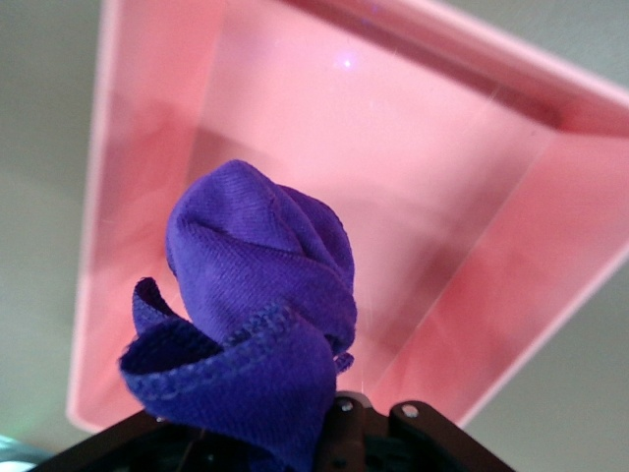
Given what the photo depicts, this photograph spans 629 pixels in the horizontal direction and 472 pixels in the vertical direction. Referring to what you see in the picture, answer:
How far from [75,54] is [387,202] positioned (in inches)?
9.20

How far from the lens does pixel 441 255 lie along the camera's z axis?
29.3 centimetres

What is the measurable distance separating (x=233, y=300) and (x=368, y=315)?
0.769ft

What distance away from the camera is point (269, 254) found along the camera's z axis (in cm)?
11.3

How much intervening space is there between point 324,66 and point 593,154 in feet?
0.531

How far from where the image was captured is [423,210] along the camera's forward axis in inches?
10.89

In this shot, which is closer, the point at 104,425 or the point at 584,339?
the point at 104,425

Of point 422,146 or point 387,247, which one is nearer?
point 422,146

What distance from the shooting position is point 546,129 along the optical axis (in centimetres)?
24.1

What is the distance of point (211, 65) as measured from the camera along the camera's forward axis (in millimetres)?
242

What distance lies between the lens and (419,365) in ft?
0.993

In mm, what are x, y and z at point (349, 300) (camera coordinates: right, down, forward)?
(11, 21, 130)

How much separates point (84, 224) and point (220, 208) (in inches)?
9.93

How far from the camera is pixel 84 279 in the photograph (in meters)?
0.216

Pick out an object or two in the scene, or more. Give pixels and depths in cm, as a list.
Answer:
- pink bin (413, 158): 25.9 cm
- cloth (261, 284): 10.9 cm

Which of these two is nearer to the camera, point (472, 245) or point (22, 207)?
point (472, 245)

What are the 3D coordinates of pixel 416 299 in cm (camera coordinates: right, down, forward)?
(8.2, 5.1, 31.4)

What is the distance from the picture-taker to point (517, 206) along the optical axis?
0.254m
